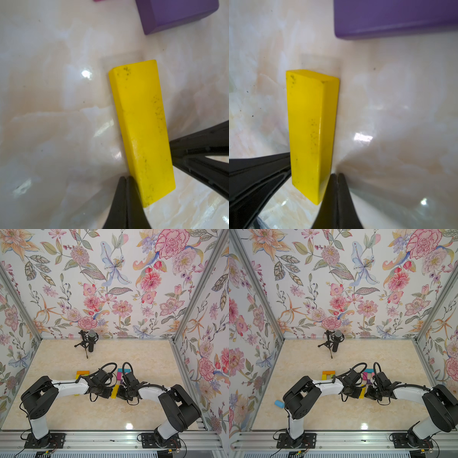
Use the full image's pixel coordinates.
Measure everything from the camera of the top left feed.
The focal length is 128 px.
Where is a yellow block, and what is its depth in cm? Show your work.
Location: (142, 126)
Edge pixels: (131, 64), (158, 199)
Apparent span = √((158 - 131)² + (199 - 64)²) = 138 px
Physical span ≈ 8.6 cm
Distance = focal length × physical span / apparent span = 128 × 8.6 / 138 = 8.0 cm
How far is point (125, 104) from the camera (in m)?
0.075
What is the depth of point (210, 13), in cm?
9.9
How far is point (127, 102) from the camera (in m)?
0.075
